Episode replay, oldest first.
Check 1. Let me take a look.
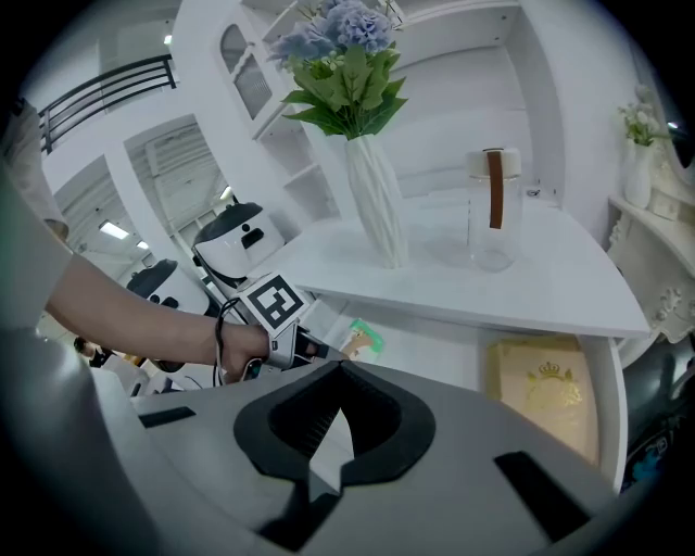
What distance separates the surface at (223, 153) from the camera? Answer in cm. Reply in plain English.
The depth is 105.3 centimeters.
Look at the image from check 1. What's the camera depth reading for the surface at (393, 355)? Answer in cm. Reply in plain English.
It's roughly 28.5 centimeters from the lens.
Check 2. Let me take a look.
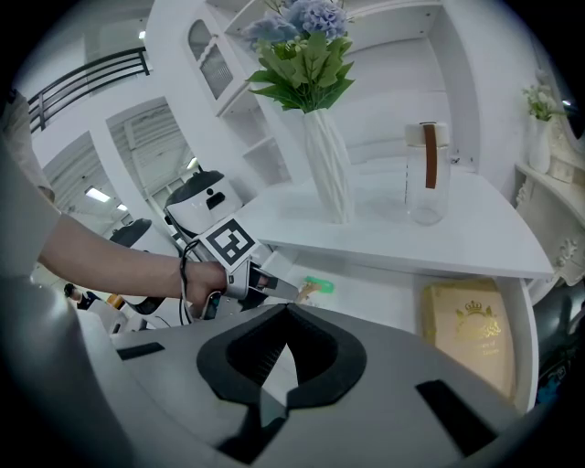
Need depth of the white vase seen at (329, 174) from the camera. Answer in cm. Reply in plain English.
Around 21.2 centimeters.
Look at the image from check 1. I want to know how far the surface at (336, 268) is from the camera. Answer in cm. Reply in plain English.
Somewhere near 36.0 centimeters.
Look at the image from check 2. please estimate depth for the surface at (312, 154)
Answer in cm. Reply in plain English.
20.8 centimeters, roughly.
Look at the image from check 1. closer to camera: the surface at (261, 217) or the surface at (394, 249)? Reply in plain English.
Looks like the surface at (394, 249).
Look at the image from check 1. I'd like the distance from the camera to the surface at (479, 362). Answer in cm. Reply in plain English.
Estimated at 20.6 centimeters.
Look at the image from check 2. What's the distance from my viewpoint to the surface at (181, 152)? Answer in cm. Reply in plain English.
About 293.2 centimeters from the camera.
